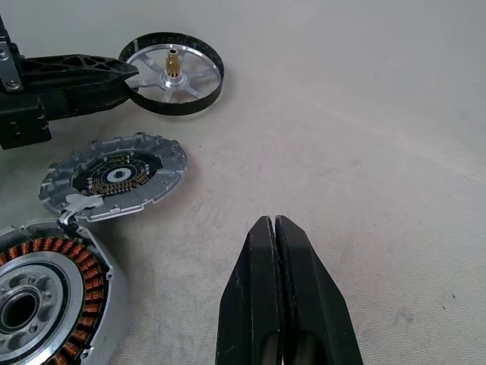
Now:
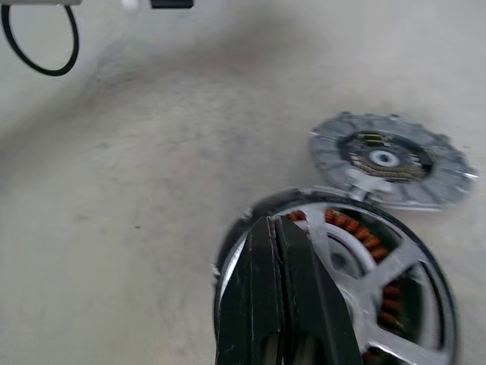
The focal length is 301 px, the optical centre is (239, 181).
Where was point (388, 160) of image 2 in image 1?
[122, 175]
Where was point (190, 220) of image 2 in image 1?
out of view
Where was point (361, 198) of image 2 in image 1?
[67, 220]
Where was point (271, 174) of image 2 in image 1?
[27, 216]
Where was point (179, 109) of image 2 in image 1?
out of view
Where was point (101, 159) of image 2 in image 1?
out of view
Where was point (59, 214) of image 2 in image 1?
out of view
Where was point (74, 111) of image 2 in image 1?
out of view
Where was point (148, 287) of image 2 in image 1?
out of view
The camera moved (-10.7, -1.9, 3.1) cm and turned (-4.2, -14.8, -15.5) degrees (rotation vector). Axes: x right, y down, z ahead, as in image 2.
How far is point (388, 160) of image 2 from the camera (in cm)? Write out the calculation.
Same point in image 1: (122, 175)
Lens distortion: small
With the camera's turn undone = (122, 175) rotated by (4.2, 14.8, 15.5) degrees = (212, 135)
Shift in x = 212 - 388 = -176 px
Pixels from centre = 212 - 239 = -27 px
Depth = (focal length * move right - pixels from centre * move ahead) / shift = (301 * (-10.7) - (-27) * 3.1) / (-176) = (-3220.7 - (-83.7)) / (-176) = -3137 / (-176) = 17.8 cm
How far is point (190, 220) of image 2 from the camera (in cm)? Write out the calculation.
Same point in image 1: out of view, so can't triangulate
Depth by eye ≈ 18.5 cm
